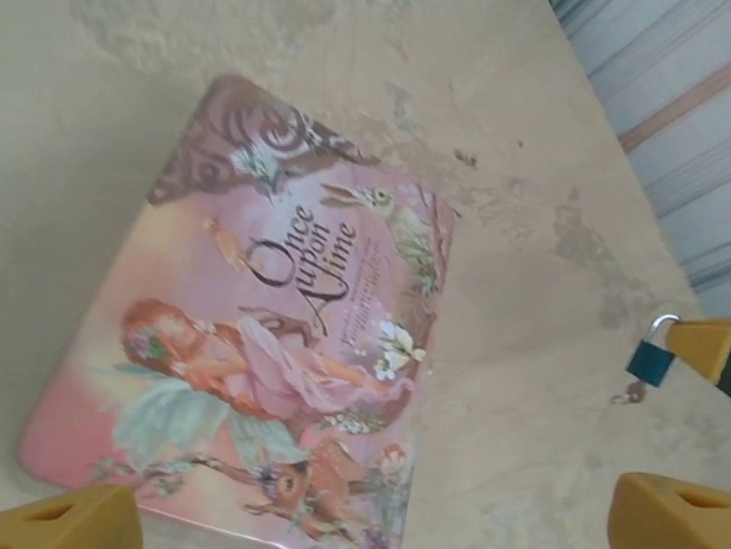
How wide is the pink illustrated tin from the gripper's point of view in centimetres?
17.6 cm
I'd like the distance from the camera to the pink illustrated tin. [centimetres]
27.5 cm
